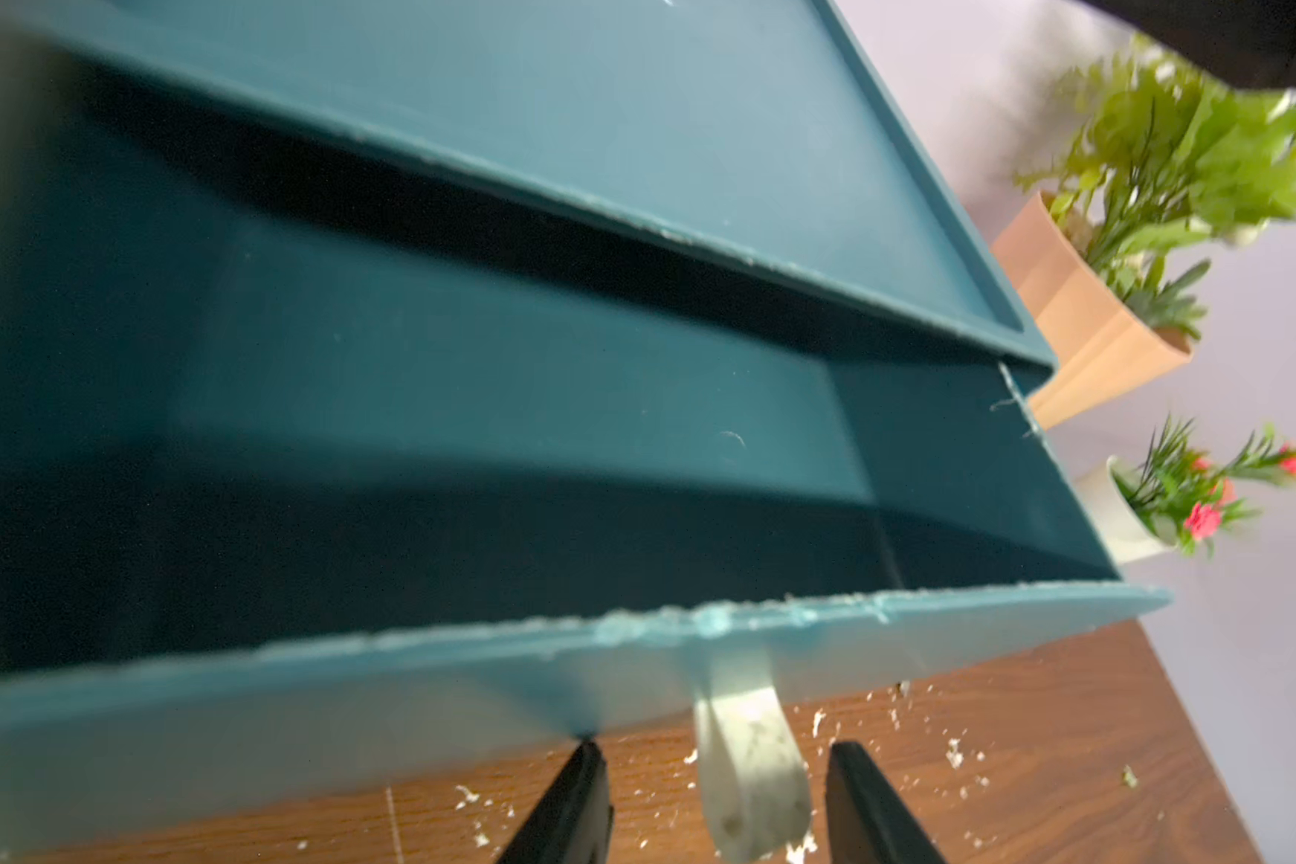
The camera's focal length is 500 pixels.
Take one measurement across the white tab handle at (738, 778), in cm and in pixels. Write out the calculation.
True size ≈ 1.9 cm
Edge pixels: (700, 787), (805, 764)
Size in the image = √((805 - 700)² + (787 - 764)²) = 107 px
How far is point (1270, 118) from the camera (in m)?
0.332
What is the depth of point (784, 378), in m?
0.179
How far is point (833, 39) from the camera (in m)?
0.193
